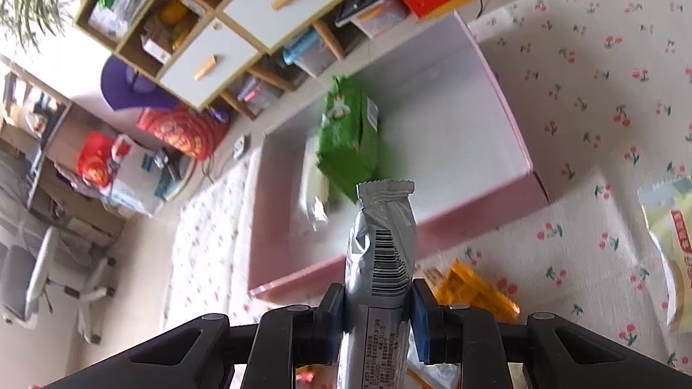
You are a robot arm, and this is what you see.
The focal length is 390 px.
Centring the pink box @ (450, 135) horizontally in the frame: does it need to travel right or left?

left

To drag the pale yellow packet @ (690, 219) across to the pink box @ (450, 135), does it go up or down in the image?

up

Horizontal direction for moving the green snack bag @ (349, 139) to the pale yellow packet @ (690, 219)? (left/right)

right

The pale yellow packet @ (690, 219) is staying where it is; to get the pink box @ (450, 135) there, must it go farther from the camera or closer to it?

closer

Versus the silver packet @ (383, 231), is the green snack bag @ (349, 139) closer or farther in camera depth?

farther

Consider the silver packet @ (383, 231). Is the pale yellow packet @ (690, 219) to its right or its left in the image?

right

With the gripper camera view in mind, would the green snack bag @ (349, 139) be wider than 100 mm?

No

